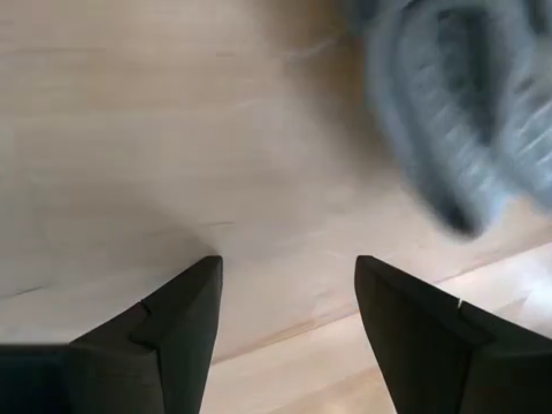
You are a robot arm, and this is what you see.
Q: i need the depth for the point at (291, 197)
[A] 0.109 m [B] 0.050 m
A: A
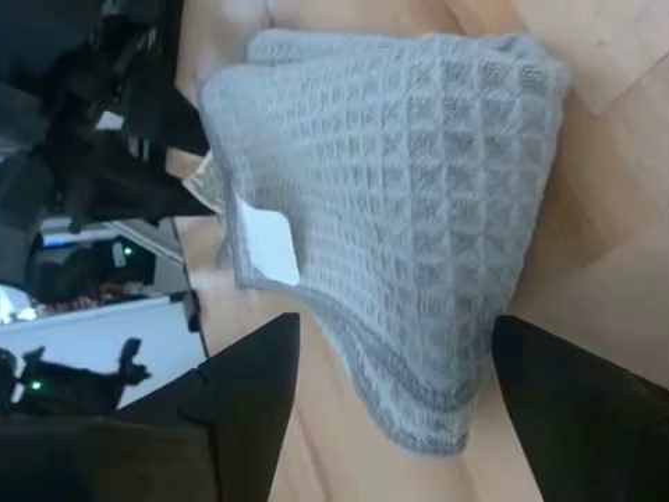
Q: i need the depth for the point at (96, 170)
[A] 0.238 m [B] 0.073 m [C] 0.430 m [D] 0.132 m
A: A
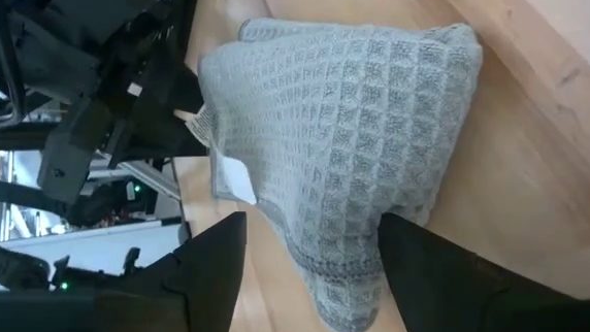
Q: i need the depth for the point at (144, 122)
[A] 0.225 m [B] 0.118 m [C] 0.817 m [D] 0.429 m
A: A
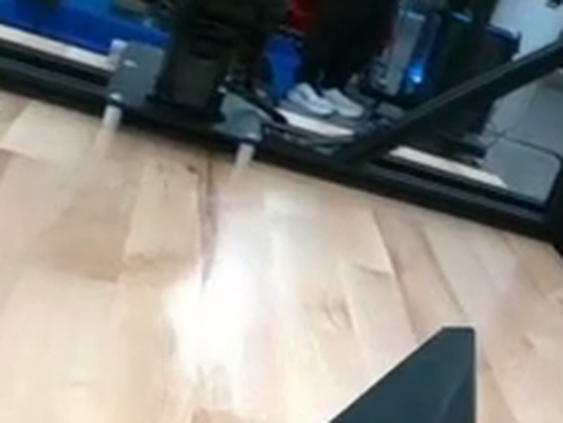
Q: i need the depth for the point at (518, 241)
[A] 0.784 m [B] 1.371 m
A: A
